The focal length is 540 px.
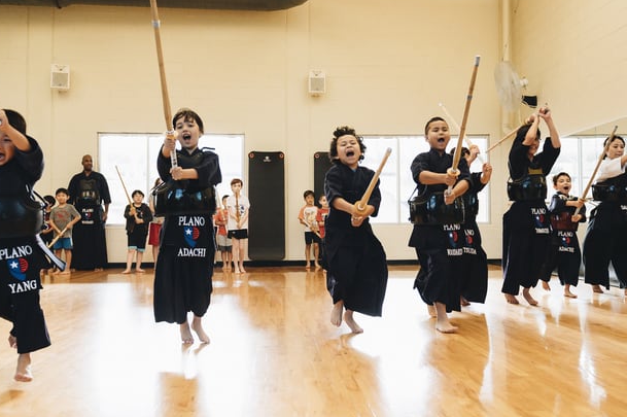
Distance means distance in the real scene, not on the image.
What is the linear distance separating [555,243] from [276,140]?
18.4 ft

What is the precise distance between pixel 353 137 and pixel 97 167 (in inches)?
288

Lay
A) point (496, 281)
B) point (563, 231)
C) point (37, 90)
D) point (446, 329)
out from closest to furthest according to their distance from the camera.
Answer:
point (446, 329)
point (563, 231)
point (496, 281)
point (37, 90)

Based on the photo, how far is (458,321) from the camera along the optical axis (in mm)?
4155

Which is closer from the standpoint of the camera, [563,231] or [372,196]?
[372,196]

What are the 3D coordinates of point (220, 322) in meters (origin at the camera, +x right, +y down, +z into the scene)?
(-0.71, 0.87, 4.17)

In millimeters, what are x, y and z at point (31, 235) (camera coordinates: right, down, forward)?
(-1342, 127, 2570)

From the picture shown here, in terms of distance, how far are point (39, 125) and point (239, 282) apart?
203 inches

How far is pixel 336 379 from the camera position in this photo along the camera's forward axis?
2589 millimetres

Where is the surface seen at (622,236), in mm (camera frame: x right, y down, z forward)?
(3008, 269, 5357)

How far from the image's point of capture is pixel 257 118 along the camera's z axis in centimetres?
996

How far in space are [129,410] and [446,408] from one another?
1246 mm

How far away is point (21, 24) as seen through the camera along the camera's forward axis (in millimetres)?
9566

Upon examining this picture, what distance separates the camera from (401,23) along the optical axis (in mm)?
10238

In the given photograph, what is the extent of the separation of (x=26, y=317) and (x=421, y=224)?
2526 mm

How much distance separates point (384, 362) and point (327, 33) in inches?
326

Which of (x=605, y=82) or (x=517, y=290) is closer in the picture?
(x=517, y=290)

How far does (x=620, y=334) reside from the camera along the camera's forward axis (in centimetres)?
366

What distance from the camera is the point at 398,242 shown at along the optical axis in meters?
10.3

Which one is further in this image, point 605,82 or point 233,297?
point 605,82

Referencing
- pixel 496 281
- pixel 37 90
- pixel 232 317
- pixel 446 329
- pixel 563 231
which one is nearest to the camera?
pixel 446 329

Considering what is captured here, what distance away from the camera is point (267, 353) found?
10.3ft

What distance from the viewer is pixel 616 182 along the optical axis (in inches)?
209
